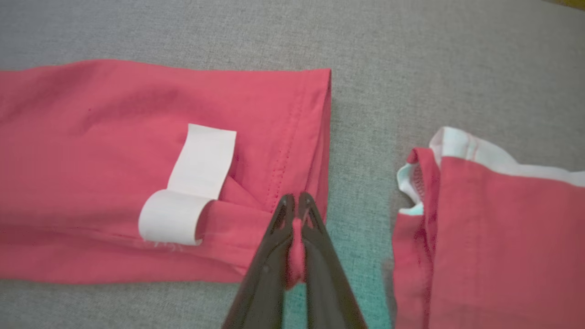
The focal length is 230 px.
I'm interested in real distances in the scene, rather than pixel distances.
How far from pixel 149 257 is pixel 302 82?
0.407 feet

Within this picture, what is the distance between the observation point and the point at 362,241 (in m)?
0.118

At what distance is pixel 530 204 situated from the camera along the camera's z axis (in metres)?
0.096

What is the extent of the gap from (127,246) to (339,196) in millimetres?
112

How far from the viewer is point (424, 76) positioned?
0.478 ft

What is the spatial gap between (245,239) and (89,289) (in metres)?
0.098

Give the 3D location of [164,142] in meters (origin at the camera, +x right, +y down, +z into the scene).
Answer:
(-0.070, -0.022, 0.122)

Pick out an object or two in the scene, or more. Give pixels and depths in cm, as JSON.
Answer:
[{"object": "white-edged red cloth", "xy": [498, 237], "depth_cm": 9.3}]

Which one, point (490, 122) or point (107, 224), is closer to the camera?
point (107, 224)

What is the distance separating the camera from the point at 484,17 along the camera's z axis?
16.9 centimetres

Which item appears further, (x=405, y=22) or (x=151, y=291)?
(x=405, y=22)

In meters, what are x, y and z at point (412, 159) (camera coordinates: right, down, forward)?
(0.060, -0.012, 0.114)

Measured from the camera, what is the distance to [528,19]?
17.2 cm

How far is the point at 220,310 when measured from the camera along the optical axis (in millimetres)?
113

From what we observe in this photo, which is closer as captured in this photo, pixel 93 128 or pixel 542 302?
pixel 542 302

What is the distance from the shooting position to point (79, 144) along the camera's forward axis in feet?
0.412

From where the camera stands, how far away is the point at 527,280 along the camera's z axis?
88 mm

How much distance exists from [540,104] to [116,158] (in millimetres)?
265
